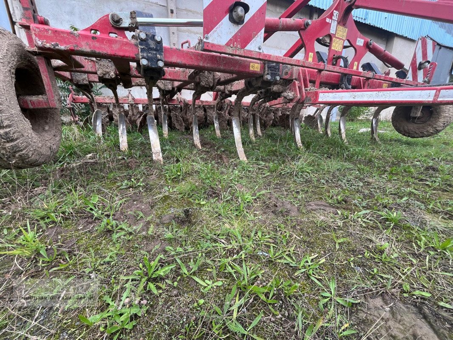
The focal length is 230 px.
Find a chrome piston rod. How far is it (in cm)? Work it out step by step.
Location: (170, 22)
Edge pixels: (137, 21), (202, 23)
Span in the image = √((202 - 137)² + (23 - 21)²) = 65 px
Actual span ≈ 41.4 cm
Distance = focal length · actual span / span in the image = 230 · 41.4 / 65 = 146.5 cm
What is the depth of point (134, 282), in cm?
81.2
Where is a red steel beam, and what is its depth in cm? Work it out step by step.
Location: (133, 55)
Edge pixels: (32, 33), (263, 69)
Span in the image = √((263 - 32)² + (69 - 33)²) = 234 px
Actual span ≈ 121.6 cm
Distance = focal length · actual span / span in the image = 230 · 121.6 / 234 = 119.5 cm
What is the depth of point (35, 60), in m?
1.18
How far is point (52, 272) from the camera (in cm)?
83.6
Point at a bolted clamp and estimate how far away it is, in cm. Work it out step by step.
Location: (151, 55)
Edge pixels: (148, 32), (154, 81)
Span in the image = √((154 - 148)² + (81 - 32)²) = 49 px
Actual span ≈ 26.6 cm
Distance = focal length · actual span / span in the image = 230 · 26.6 / 49 = 124.9 cm
